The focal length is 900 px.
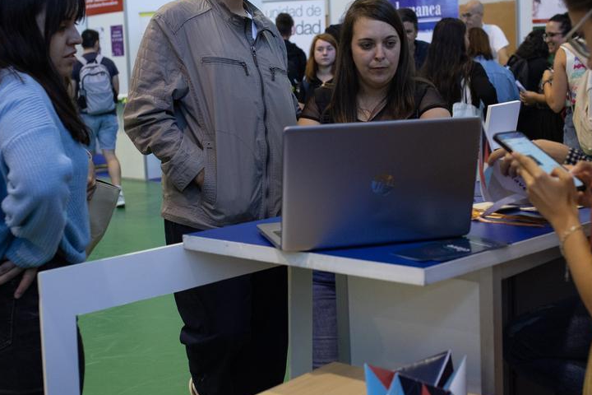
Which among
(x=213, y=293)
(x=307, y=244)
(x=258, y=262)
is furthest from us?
(x=213, y=293)

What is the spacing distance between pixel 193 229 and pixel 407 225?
3.10 ft

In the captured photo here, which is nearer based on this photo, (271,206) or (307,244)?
(307,244)

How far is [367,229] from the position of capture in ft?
5.40

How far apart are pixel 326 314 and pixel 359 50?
0.77 meters

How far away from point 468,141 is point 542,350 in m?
0.50

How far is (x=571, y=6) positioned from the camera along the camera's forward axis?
4.25ft

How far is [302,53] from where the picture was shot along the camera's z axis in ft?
23.8

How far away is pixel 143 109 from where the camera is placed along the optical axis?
242 cm

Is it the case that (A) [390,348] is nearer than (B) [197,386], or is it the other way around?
(A) [390,348]

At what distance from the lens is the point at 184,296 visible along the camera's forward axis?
2.51 meters

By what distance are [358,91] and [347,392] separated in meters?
1.15

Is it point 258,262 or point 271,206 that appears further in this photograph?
point 271,206

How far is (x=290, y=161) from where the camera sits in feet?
4.94

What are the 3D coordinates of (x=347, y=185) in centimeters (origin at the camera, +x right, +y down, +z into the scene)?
(9, -2, 158)

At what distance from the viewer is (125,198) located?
8.15 metres

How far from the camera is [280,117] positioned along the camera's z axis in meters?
2.54

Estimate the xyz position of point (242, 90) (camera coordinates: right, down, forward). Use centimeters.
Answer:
(-15, -29, 245)

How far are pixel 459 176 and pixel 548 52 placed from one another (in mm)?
4857

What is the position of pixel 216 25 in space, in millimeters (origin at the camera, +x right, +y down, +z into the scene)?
(-217, -471, 2466)

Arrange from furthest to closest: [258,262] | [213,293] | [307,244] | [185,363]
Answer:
[185,363] → [213,293] → [258,262] → [307,244]

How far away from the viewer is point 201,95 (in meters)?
2.46

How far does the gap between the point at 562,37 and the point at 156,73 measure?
3.78 meters
